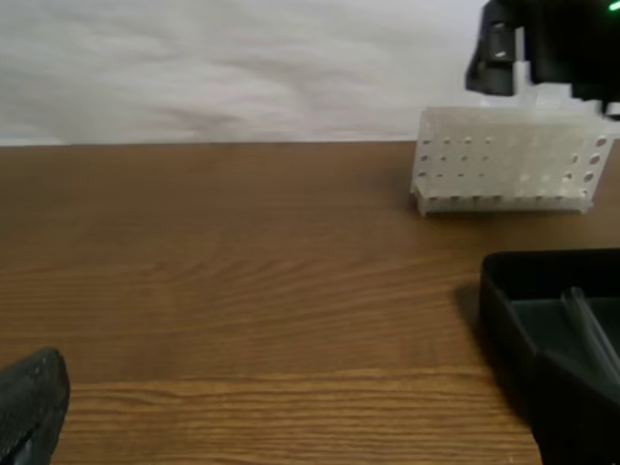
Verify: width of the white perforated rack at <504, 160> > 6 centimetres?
Yes
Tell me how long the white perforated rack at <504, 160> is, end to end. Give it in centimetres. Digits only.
18.7
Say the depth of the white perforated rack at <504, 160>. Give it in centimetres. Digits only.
45.7
